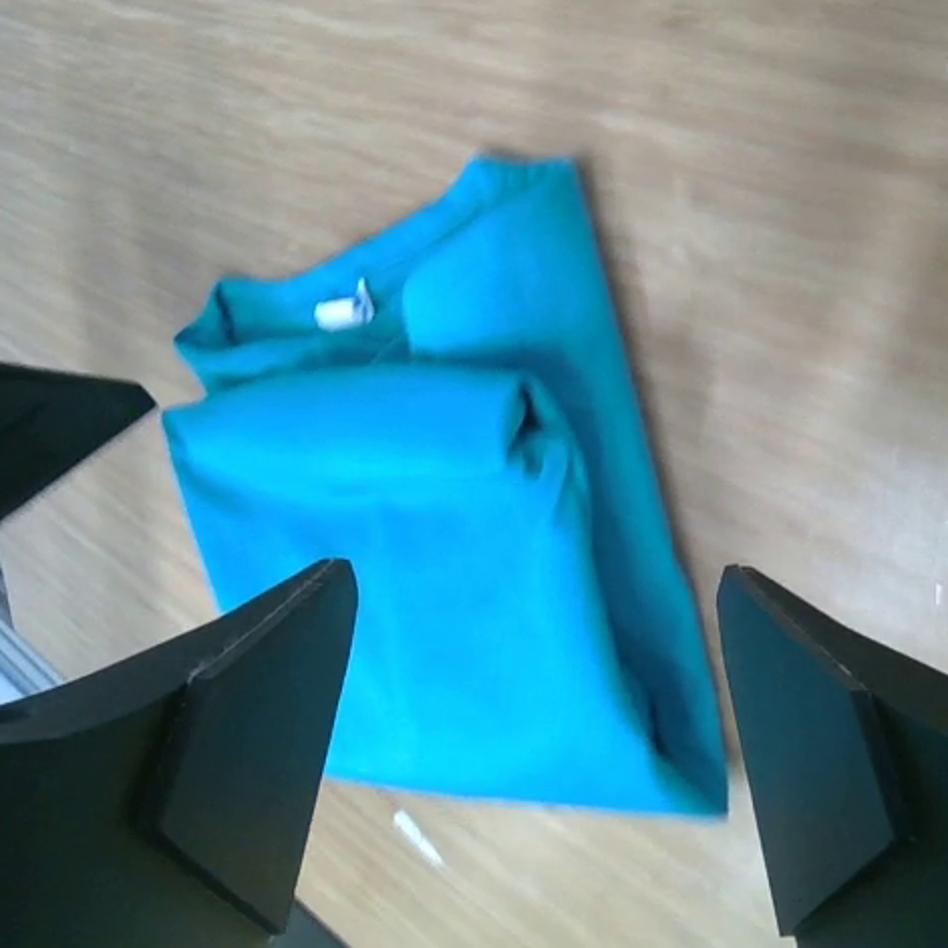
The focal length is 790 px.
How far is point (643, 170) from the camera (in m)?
0.217
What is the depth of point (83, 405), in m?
0.273
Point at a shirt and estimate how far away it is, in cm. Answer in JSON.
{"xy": [534, 604], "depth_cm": 24.0}
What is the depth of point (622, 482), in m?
0.234
